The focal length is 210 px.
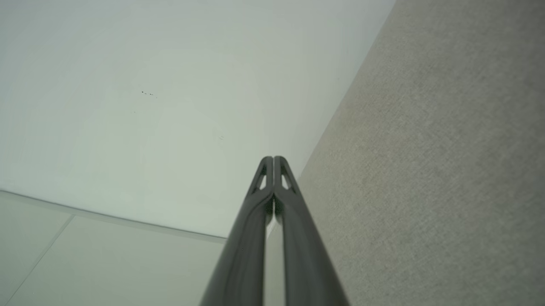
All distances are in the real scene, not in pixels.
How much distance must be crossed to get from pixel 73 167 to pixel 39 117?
234 mm

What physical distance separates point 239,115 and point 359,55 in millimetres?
386

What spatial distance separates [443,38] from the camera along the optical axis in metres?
0.200

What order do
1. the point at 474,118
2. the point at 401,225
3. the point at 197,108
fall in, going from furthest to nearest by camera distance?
the point at 197,108 > the point at 401,225 > the point at 474,118

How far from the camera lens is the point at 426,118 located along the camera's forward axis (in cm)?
19.5

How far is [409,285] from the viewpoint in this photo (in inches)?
6.73

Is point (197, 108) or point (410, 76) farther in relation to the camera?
point (197, 108)

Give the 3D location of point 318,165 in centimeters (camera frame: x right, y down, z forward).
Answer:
(9.6, 3.3, 42.5)

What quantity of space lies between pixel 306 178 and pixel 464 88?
344mm

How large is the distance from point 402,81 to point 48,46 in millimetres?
894

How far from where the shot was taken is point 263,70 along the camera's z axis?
23.01 inches

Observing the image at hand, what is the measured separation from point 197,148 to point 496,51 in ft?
2.460

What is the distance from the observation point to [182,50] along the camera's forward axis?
22.35 inches

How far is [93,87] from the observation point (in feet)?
2.079

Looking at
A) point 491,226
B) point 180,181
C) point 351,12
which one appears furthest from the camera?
point 180,181

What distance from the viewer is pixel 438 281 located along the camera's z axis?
151 millimetres

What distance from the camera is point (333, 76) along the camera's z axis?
585mm

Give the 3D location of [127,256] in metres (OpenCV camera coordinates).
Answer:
(-0.560, 0.417, 0.783)

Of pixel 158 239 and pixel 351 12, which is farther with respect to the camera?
pixel 158 239

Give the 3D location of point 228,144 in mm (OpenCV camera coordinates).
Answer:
(-151, -20, 735)

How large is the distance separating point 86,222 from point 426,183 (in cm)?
121.4

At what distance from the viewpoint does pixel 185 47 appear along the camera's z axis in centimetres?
56.2

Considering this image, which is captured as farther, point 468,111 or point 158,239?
point 158,239
